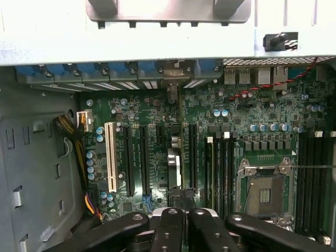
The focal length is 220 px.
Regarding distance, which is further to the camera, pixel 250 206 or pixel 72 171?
pixel 250 206

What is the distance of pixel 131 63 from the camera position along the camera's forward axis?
0.511 ft

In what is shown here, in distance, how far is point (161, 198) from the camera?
280 mm

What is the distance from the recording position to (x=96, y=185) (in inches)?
10.71

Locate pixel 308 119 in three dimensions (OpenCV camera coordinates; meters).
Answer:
(0.182, -0.009, 0.277)

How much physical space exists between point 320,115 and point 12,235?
0.343 m

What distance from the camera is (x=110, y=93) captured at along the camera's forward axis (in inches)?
10.48

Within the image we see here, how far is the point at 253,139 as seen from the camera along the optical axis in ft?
0.903

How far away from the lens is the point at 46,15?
273 mm

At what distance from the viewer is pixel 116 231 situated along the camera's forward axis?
0.089 meters

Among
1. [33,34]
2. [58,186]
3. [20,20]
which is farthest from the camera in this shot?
[20,20]

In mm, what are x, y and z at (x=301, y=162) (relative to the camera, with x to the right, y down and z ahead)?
(174, 48, 277)

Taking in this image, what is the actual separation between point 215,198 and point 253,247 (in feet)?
0.634

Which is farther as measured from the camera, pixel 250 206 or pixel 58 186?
pixel 250 206

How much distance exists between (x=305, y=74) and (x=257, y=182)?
0.489ft

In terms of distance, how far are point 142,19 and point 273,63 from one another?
167mm

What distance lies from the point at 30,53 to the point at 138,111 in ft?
0.527

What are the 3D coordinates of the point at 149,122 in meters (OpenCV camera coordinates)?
(-0.023, -0.004, 0.271)

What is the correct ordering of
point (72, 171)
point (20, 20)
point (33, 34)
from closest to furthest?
point (33, 34), point (72, 171), point (20, 20)

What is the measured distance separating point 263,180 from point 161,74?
0.209 meters

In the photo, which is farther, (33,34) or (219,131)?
(219,131)

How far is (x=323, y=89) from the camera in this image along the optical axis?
0.901 ft

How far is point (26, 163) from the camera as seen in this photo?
165 millimetres
